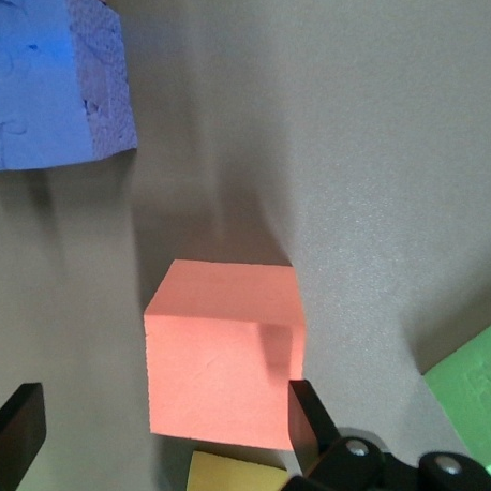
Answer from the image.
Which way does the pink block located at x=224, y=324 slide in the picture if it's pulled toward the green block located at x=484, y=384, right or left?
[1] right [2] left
[1] right
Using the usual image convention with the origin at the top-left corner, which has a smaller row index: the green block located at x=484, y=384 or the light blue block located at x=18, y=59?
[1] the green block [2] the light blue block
[2] the light blue block
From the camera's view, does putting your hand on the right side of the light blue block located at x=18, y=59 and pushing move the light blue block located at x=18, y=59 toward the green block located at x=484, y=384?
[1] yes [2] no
[2] no
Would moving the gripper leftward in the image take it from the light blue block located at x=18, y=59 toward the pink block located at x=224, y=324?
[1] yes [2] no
[2] no
